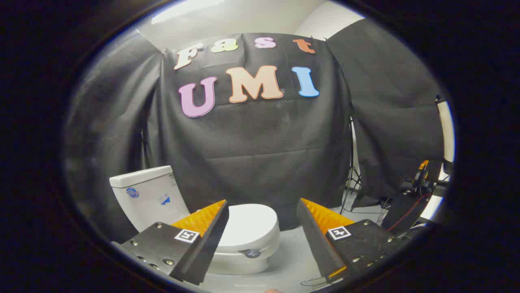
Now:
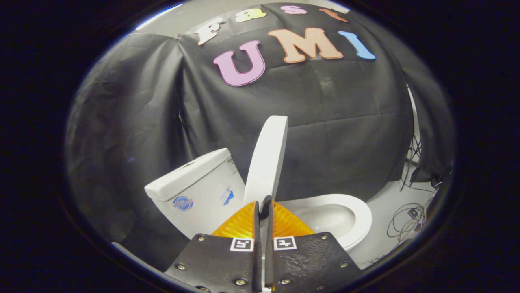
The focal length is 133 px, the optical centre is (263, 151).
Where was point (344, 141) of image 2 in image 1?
[269, 172]
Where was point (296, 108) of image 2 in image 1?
[231, 142]
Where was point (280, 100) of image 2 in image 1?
[220, 134]
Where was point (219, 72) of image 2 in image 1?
[180, 101]
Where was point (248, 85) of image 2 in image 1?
[199, 117]
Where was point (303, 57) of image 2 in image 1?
[245, 97]
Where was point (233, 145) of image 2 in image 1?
[179, 167]
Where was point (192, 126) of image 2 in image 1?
[149, 144]
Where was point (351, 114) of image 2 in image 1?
[277, 149]
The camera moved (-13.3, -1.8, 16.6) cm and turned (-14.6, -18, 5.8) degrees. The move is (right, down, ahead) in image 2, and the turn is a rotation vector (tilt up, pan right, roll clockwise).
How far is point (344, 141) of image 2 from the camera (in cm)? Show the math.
Match in image 1: (269, 172)
Lens distortion: too large to triangulate
Depth by eye ≈ 61.3 cm
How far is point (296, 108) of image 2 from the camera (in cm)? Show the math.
Match in image 1: (231, 142)
Lens distortion: too large to triangulate
Depth by eye ≈ 63.6 cm
